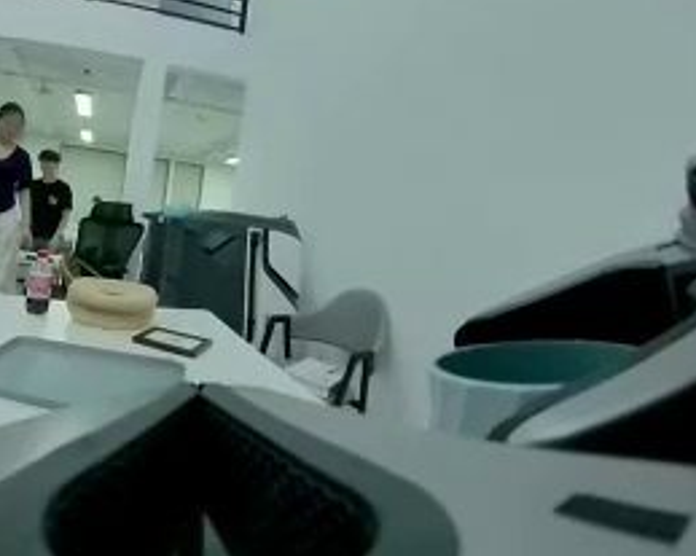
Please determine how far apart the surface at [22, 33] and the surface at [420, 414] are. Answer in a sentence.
The straight-line distance between the surface at [22, 33] and the surface at [420, 414] is 12.1 ft.
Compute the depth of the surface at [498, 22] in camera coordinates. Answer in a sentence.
The camera's distance to the surface at [498, 22] comes out to 4.6 ft.
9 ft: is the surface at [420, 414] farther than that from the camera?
No.
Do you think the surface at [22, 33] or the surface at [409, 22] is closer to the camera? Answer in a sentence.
Between the surface at [409, 22] and the surface at [22, 33], the nearer to the camera turns out to be the surface at [409, 22].
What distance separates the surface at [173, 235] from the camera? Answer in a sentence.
The surface at [173, 235] lies at roughly 5.8 ft from the camera.
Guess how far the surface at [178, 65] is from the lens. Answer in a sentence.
Judging by eye, the surface at [178, 65] is 9.4 ft from the camera.
